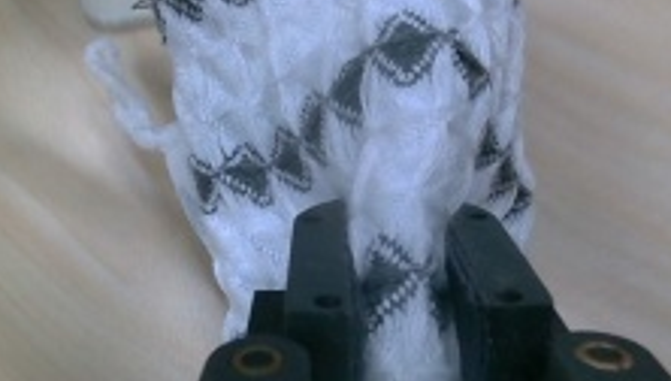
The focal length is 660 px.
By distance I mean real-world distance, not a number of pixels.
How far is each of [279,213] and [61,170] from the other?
7.1 centimetres

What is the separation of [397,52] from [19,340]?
10.4cm

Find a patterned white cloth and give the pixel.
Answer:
[343,80]

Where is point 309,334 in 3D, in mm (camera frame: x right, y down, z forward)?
(-3, 16, 75)

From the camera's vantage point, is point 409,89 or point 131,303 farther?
point 131,303

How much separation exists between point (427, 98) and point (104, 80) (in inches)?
4.18

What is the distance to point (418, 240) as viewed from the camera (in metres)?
0.09

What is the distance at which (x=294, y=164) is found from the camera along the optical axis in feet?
0.38

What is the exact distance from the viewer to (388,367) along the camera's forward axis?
83mm

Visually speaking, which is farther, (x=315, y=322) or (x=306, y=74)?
(x=306, y=74)

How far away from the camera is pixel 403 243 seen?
88 millimetres

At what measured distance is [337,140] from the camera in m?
0.11

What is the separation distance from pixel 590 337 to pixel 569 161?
0.10 m

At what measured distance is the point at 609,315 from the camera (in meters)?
0.14

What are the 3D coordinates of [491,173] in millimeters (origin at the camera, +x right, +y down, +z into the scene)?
(26, -3, 110)

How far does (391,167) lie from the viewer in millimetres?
92

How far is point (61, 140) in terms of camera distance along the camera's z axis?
0.17 metres

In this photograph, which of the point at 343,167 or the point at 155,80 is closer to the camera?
the point at 343,167
